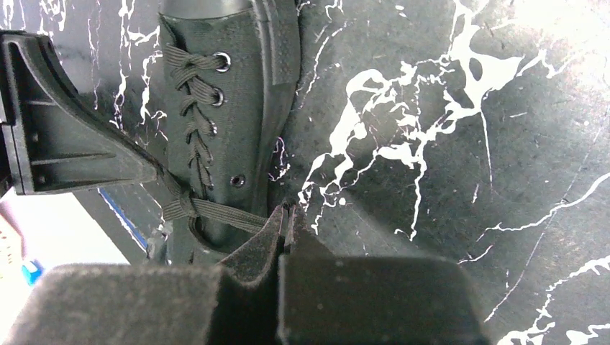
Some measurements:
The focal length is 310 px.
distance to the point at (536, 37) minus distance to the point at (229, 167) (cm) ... -5.1
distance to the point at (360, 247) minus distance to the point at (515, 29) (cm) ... 6.7
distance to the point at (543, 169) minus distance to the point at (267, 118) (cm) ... -3.9
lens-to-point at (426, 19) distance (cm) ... 13.4
